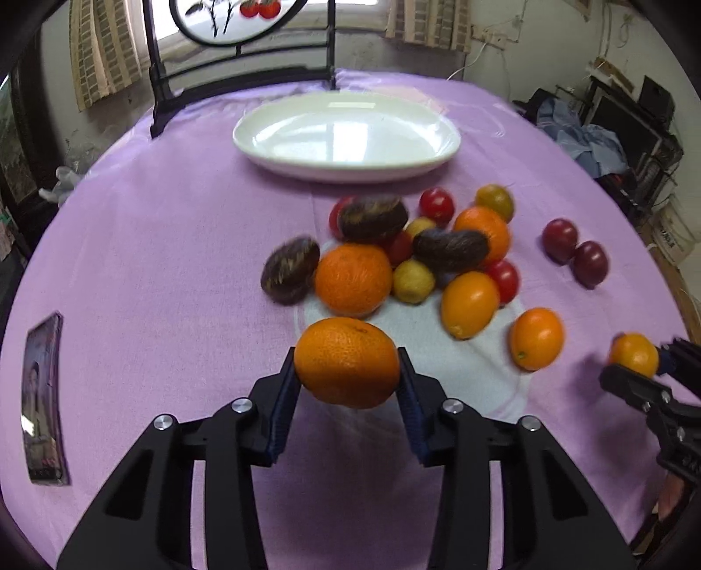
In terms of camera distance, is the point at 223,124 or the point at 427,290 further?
the point at 223,124

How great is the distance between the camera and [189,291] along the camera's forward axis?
166mm

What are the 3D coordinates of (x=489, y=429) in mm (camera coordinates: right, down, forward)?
(46, 45, 69)

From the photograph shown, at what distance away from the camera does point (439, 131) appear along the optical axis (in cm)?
28.0

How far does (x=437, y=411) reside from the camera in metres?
0.078

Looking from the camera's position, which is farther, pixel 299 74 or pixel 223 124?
pixel 299 74

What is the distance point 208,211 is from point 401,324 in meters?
0.189

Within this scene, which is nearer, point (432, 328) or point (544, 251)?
point (432, 328)

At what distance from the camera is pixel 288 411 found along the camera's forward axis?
87 millimetres

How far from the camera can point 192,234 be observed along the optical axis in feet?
0.644

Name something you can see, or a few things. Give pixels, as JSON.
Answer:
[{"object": "empty plate", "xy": [263, 145]}]

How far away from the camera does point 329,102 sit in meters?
0.329

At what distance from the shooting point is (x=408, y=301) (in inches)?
6.30

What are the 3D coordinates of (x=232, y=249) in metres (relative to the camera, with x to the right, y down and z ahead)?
(-0.085, -0.029, 0.187)

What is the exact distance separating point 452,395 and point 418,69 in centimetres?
125.7

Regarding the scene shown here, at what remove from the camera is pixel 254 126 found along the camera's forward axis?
0.906 ft

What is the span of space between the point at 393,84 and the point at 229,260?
49.7cm

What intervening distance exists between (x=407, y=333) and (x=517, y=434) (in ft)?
0.314
